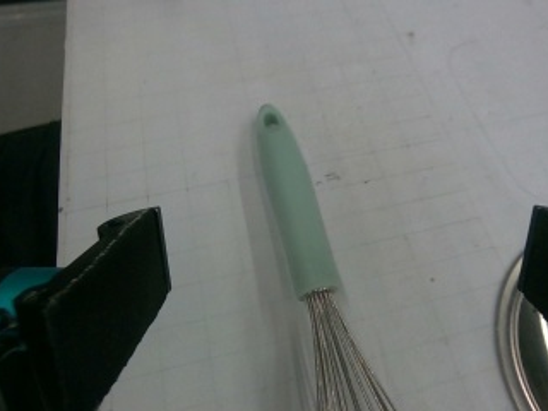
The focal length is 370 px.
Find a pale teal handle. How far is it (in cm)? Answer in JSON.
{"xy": [312, 264], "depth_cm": 18.1}
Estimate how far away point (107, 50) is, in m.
0.273
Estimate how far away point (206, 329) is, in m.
0.190
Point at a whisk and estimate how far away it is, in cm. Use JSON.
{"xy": [350, 389], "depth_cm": 17.8}
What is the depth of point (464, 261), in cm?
21.0
